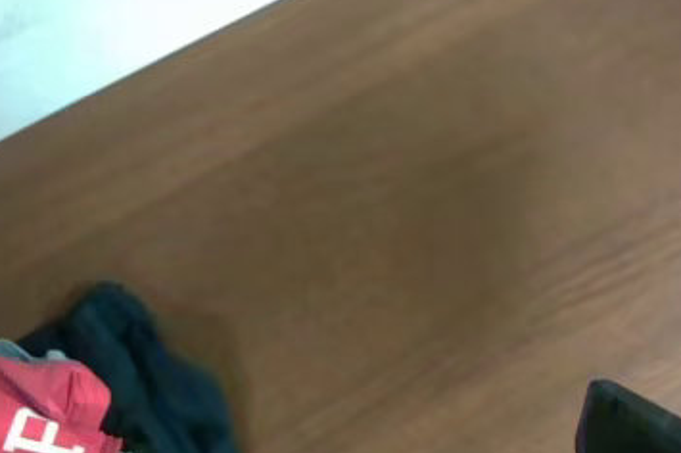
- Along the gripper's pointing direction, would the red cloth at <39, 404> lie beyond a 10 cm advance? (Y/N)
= Y
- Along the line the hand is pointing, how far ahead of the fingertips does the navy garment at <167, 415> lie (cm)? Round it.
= 28
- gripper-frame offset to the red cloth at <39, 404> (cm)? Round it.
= left by 17, down by 25, forward by 26
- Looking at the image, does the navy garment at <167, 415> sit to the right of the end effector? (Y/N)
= N
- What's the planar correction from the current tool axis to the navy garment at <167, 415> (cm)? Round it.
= left by 9, down by 28
